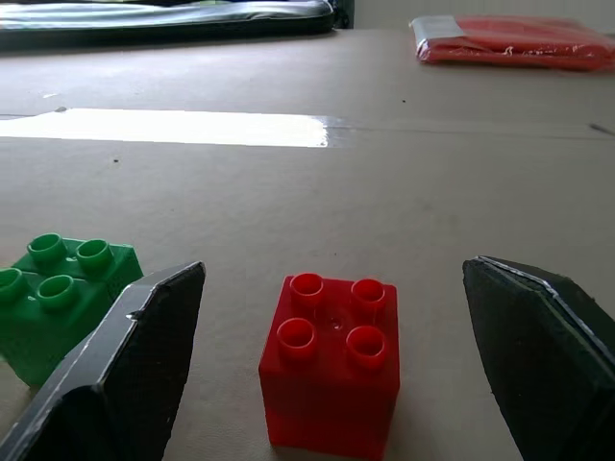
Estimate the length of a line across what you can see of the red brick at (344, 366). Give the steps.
True size ≈ 3.1 cm
Edges: (262, 354), (399, 374)
Apparent size = sqrt((399 - 262)^2 + (374 - 354)^2) = 138 px
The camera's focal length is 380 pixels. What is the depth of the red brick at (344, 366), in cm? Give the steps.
Distance = focal length * true size / apparent size = 380 * 3.1 / 138 = 8.5 cm
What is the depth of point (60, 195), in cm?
20.4
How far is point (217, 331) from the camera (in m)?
0.130
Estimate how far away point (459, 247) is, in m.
0.162
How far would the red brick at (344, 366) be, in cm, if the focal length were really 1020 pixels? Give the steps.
Distance = focal length * true size / apparent size = 1020 * 3.1 / 138 = 22.9 cm
